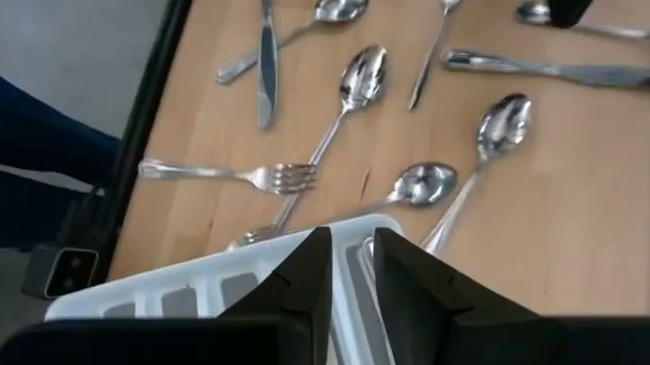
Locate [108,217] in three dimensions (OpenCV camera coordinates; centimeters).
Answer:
(-21.7, 3.5, 35.1)

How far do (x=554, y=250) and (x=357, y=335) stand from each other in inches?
7.21

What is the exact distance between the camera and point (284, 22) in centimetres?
38.2

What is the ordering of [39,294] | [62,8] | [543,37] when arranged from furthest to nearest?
[62,8], [543,37], [39,294]

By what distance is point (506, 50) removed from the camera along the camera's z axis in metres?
0.35

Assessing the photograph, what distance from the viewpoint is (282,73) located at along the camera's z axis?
37.0 centimetres

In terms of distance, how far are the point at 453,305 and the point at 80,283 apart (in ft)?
1.20

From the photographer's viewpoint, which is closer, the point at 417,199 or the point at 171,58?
the point at 417,199

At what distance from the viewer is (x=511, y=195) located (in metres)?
0.32

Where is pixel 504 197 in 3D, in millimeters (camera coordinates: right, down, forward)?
(159, 13, 320)

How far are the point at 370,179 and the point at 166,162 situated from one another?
0.21 meters

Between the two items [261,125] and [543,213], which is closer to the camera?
[543,213]

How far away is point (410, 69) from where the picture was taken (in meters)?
0.36

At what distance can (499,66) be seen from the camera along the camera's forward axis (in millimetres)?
344

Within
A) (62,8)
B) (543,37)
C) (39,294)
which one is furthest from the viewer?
(62,8)

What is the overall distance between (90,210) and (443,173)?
33.4 cm

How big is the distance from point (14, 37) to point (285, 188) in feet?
5.73

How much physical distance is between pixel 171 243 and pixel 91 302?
82 millimetres

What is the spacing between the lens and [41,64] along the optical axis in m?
1.34

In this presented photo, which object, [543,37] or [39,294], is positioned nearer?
[39,294]

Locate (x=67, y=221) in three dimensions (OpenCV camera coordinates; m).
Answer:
(-0.232, 0.035, 0.314)

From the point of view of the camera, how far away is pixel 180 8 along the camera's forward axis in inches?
15.80

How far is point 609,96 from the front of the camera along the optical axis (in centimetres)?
32.9
